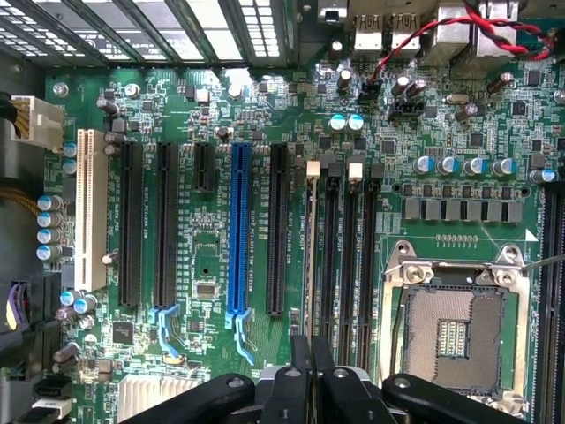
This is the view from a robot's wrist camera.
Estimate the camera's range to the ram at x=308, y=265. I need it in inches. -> 7.4 inches
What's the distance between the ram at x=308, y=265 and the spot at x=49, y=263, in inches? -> 5.8 inches
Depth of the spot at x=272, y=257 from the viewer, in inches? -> 7.4 inches
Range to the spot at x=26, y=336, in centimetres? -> 14.7 centimetres
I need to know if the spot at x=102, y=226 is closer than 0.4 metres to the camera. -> yes
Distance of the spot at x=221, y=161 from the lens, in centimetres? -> 19.2 centimetres
